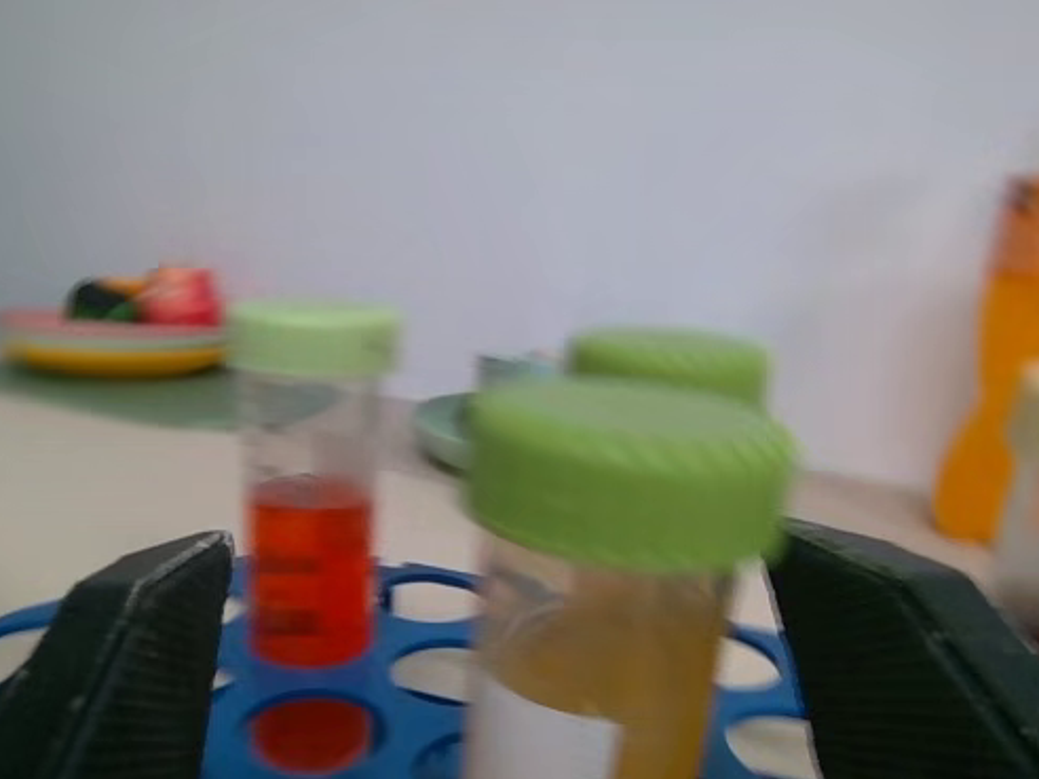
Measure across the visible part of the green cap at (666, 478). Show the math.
True span: about 3.0 cm
Endpoints: (473, 457), (786, 492)
Span in pixels = sqrt((786 - 473)^2 + (492 - 457)^2) = 315 px
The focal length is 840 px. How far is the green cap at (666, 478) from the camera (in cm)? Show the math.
Distance from the camera = focal length * true span / span in pixels = 840 * 3.0 / 315 = 8.0 cm
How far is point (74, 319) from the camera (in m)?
0.694
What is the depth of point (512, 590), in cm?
8.7
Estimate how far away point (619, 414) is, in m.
0.084
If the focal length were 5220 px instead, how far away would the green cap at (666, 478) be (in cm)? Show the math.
Distance from the camera = focal length * true span / span in pixels = 5220 * 3.0 / 315 = 49.7 cm
